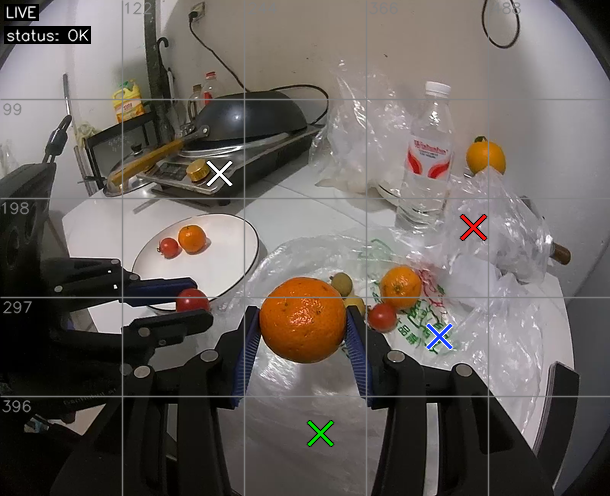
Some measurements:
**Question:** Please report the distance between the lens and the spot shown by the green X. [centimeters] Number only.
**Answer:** 14.4

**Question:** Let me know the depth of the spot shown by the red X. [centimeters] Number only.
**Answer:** 19.6

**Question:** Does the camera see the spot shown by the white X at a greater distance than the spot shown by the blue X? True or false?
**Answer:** True.

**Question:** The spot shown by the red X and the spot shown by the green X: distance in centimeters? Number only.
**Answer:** 24.1

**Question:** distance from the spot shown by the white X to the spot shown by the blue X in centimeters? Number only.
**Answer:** 38.0

